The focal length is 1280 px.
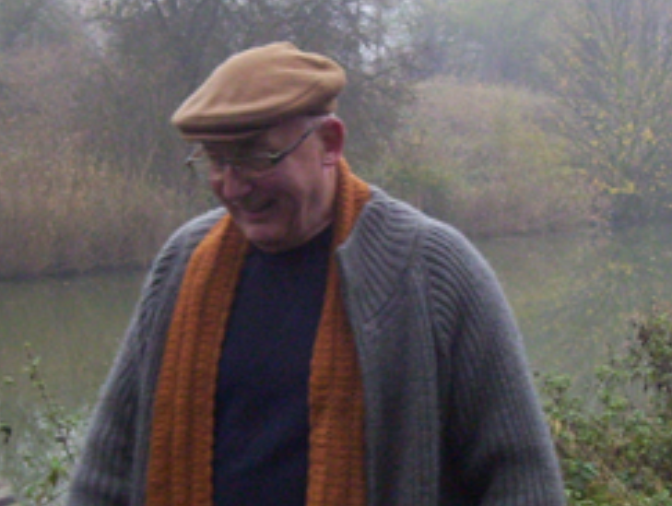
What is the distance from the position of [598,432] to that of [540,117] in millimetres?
27862

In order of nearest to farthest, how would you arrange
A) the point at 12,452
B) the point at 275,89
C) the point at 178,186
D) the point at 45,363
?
the point at 275,89 → the point at 12,452 → the point at 45,363 → the point at 178,186

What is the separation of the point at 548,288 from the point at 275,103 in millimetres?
17054

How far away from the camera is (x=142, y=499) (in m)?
2.33

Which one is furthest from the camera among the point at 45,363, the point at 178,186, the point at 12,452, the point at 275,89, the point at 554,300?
the point at 178,186

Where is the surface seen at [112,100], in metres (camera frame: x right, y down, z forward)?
(-4.34, -2.95, 24.77)

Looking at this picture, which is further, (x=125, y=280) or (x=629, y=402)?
(x=125, y=280)

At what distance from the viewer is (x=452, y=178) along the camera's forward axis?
1064 inches

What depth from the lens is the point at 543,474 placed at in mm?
2278

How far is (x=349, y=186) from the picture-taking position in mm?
2416

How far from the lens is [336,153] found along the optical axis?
2354mm

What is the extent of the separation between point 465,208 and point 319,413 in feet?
79.8

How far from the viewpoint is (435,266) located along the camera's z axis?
7.62 feet

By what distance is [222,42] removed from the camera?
24.4 metres

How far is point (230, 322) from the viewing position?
2.35m

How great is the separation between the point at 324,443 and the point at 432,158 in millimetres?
26260

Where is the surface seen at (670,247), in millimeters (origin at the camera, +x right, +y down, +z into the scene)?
(6758, -112, 26054)

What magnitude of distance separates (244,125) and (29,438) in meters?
5.61

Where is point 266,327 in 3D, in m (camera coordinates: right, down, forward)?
(-0.13, 0.14, 2.33)

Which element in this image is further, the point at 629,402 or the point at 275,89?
the point at 629,402

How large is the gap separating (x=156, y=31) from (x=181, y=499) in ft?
76.0

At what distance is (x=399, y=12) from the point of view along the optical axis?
100ft

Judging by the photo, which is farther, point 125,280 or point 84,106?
point 84,106
